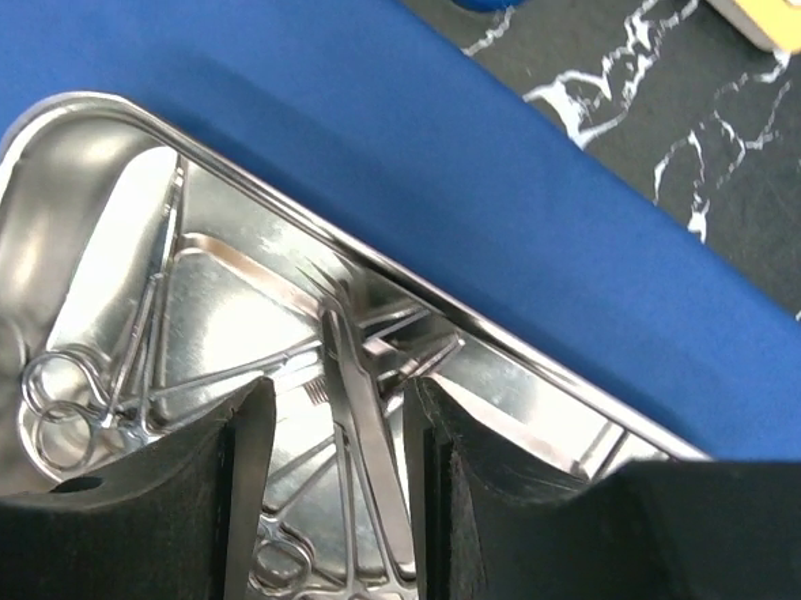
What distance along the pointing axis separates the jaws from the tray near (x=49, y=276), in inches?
1.8
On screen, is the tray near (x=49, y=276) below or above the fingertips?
Above.
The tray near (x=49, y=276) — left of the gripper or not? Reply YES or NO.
YES.
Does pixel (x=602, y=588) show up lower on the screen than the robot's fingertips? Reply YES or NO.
YES.
